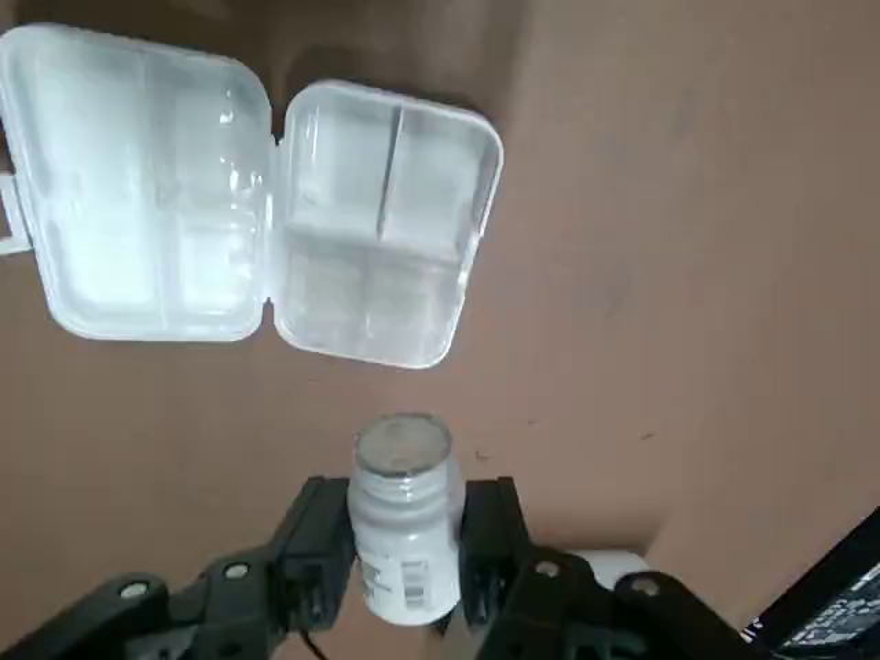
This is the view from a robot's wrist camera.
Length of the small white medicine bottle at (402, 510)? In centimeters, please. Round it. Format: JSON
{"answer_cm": 5}
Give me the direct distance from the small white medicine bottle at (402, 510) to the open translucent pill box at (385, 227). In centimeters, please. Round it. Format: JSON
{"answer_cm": 12}
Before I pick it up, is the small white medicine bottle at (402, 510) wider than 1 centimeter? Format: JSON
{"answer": true}
